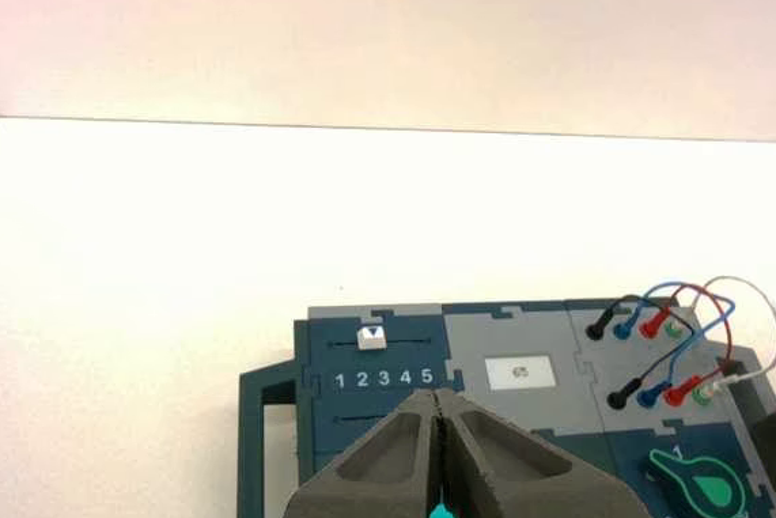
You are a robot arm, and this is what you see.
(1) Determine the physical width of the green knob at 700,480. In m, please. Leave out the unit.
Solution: 0.051
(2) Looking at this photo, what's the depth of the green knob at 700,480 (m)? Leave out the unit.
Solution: 0.373
